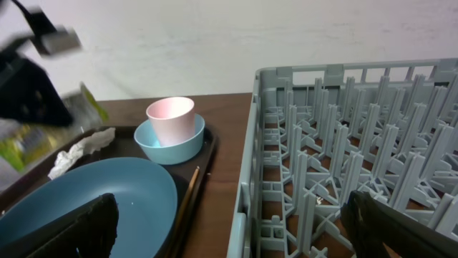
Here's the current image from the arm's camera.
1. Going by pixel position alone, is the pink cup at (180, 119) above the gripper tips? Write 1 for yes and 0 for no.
1.
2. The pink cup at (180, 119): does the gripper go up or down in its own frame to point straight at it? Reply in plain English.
To aim directly at the pink cup at (180, 119), the end effector must shift, in its own frame, down.
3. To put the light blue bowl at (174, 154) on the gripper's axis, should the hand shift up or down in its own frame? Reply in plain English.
In gripper coordinates, the vertical direction toward the light blue bowl at (174, 154) is down.
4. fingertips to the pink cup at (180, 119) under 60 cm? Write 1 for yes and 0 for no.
1
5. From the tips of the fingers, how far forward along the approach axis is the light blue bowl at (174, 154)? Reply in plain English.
The gripper's remaining advance to be level with the light blue bowl at (174, 154) is 23.8 cm.
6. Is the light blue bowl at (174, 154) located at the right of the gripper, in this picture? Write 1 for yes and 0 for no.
0
